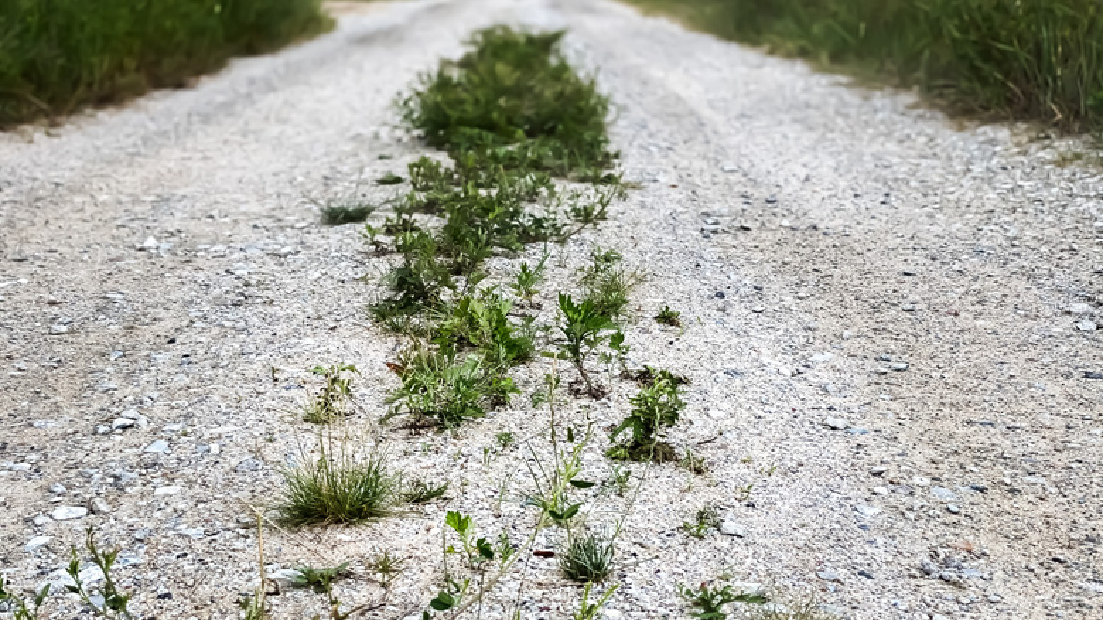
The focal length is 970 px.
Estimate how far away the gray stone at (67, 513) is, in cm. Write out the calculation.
Endpoints: (51, 513), (87, 513)
True size ≈ 11.4 cm
Apparent size = 87 − 51 = 36 px
Distance = focal length × true size / apparent size = 970 × 11.4 / 36 = 307.2 cm
